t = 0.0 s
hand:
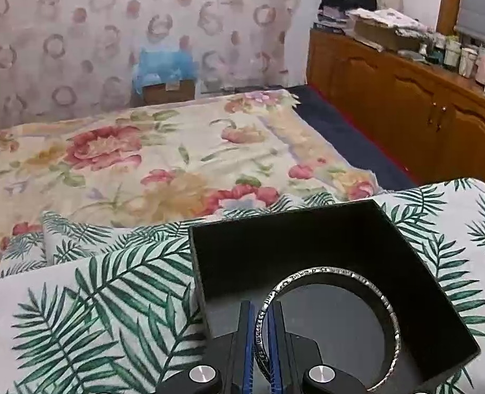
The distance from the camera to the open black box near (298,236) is 0.207 m.
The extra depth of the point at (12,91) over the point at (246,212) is 0.795 m.
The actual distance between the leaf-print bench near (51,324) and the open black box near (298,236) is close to 0.183 m.
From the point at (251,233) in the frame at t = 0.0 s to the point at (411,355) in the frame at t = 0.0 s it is 0.132 m.
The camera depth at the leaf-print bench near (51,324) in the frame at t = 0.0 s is 0.184 m.
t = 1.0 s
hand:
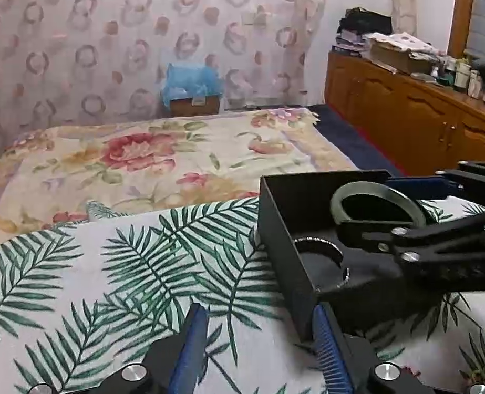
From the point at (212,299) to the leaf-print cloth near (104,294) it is 0.086 m.
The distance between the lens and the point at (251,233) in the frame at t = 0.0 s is 0.196 m.
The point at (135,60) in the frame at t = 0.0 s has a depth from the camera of 1.749 m.
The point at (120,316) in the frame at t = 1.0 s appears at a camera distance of 0.213 m.
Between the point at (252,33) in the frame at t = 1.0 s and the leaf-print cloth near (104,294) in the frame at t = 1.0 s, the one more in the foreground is the leaf-print cloth near (104,294) in the frame at t = 1.0 s.
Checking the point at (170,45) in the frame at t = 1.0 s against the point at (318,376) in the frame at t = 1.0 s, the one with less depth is the point at (318,376) in the frame at t = 1.0 s.
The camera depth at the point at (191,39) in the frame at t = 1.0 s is 1.854 m.
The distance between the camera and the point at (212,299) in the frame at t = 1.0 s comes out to 0.232 m.
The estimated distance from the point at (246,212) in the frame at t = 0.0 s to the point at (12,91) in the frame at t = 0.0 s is 1.744 m.
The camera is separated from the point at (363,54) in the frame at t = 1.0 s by 1.859 m.
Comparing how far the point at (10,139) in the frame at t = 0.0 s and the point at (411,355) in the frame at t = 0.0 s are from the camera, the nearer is the point at (411,355) in the frame at t = 0.0 s.
